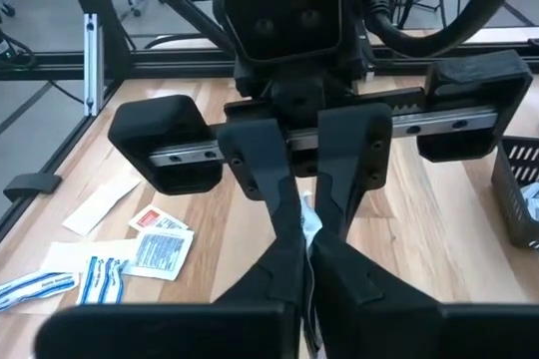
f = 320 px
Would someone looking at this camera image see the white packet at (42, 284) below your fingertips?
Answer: Yes.
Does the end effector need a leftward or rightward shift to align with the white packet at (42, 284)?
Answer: Looks like left.
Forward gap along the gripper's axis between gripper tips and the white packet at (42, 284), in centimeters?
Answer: About 13.8 centimeters along the axis.
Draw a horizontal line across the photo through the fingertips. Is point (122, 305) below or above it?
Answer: Point (122, 305) appears below the fingertips in the photo.
